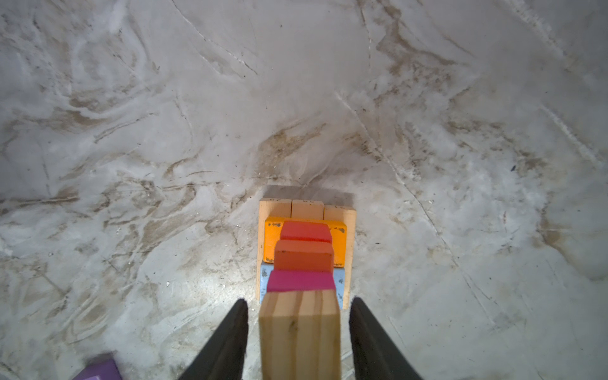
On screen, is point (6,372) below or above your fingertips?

In the picture, point (6,372) is below the fingertips.

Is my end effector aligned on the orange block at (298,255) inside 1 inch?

yes

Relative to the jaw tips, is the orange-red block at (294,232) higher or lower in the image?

In the image, the orange-red block at (294,232) appears higher than the jaw tips.

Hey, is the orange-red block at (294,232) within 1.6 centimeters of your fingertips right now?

no

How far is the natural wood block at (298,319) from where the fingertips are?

20 millimeters, roughly.

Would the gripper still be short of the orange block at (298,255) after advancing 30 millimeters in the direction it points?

no

